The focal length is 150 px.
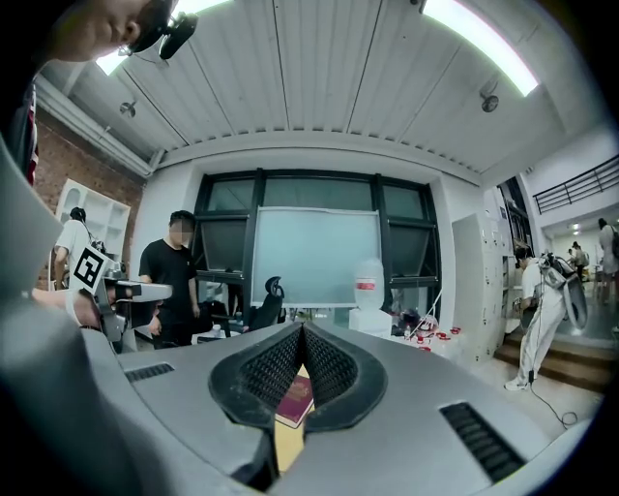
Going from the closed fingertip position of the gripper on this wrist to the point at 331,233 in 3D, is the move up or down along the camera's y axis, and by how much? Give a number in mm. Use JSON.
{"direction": "up", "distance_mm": 247}

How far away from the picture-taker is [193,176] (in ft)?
5.42

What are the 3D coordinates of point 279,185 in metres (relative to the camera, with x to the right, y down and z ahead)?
(-0.404, -0.913, 1.977)

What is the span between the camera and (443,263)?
156.6 centimetres

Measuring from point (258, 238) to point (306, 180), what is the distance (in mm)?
1054

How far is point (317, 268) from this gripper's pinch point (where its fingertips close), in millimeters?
1657

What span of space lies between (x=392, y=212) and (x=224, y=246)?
2410mm

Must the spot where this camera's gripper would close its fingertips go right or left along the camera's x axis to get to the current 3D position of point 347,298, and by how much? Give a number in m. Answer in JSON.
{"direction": "right", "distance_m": 0.498}

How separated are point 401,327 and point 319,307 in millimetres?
1177

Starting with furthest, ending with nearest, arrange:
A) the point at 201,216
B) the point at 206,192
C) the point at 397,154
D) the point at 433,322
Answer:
the point at 206,192
the point at 201,216
the point at 397,154
the point at 433,322

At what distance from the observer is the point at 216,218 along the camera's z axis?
1736 mm

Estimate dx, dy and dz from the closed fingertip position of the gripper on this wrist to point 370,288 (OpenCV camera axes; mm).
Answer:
(530, 265, 1026)

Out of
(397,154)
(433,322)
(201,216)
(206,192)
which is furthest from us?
(206,192)

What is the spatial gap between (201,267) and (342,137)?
2.56 metres

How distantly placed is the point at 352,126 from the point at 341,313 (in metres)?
2.34

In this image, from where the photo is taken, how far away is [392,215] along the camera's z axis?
1748 millimetres

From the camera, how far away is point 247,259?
1.66 meters

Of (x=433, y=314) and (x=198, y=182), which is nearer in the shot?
(x=433, y=314)

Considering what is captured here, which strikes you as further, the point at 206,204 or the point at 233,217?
the point at 206,204

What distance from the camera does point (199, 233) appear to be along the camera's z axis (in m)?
1.80

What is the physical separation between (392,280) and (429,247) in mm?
872

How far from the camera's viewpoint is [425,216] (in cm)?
189.6

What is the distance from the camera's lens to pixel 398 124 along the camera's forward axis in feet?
4.04

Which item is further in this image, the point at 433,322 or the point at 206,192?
the point at 206,192

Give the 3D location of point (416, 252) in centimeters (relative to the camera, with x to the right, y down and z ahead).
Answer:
(159.8, 4.1, 186.4)

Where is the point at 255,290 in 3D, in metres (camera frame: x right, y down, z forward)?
(-0.629, 0.496, 1.706)

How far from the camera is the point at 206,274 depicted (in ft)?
5.41
